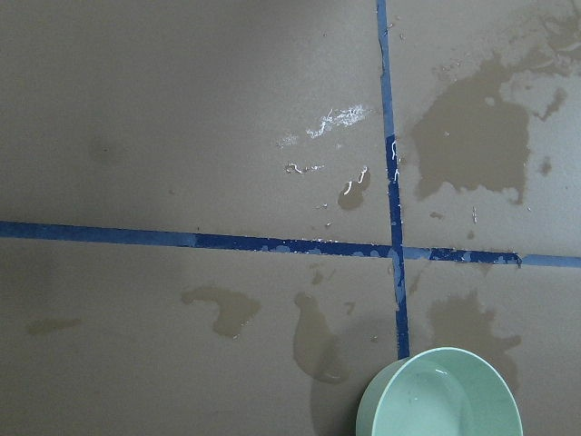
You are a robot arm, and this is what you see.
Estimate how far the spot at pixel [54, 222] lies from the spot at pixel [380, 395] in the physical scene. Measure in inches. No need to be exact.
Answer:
9
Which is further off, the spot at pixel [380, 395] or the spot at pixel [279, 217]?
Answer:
spot at pixel [279, 217]
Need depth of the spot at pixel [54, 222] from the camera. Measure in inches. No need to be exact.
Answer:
10
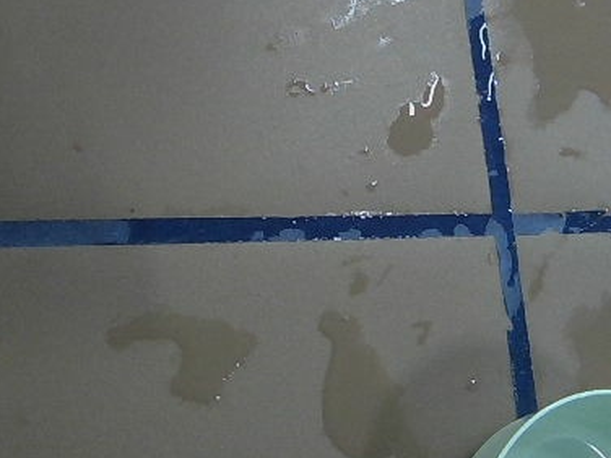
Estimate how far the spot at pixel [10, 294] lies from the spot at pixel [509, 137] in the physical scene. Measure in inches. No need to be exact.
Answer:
9
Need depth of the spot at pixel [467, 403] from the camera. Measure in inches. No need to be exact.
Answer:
12
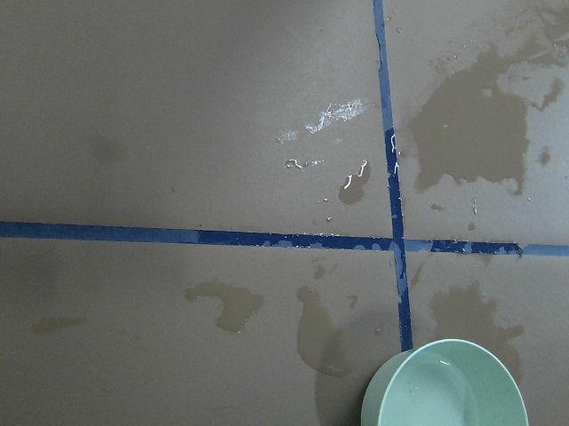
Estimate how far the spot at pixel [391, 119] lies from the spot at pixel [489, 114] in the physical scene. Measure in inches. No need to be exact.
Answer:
4
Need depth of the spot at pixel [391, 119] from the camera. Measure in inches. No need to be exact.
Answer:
14
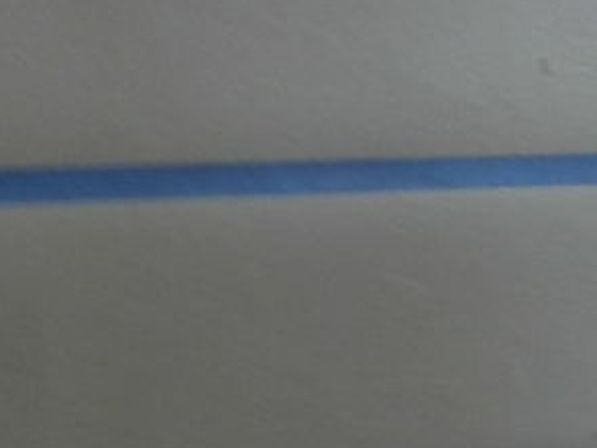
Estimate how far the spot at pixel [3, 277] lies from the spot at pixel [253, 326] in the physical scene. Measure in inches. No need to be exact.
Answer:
3
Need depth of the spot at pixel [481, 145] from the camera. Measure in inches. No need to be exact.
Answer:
11
